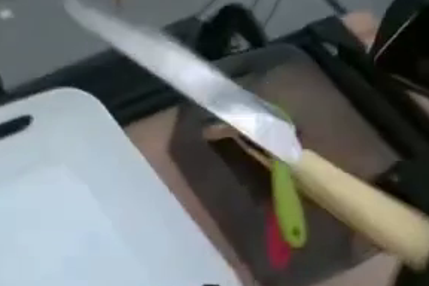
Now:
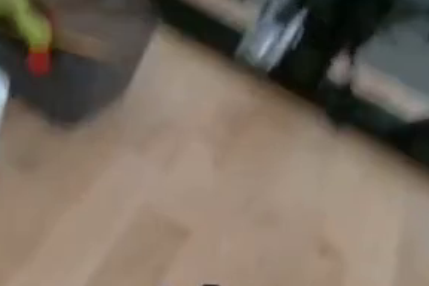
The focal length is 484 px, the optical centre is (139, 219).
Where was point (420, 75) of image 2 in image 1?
out of view
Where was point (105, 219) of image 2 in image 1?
out of view
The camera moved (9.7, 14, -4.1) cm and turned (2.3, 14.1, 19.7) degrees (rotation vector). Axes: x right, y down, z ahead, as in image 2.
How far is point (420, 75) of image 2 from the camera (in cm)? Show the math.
In image 1: out of view, so can't triangulate
Depth by eye ≈ 276.2 cm
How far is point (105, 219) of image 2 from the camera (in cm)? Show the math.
In image 1: out of view, so can't triangulate
Depth by eye ≈ 39.5 cm
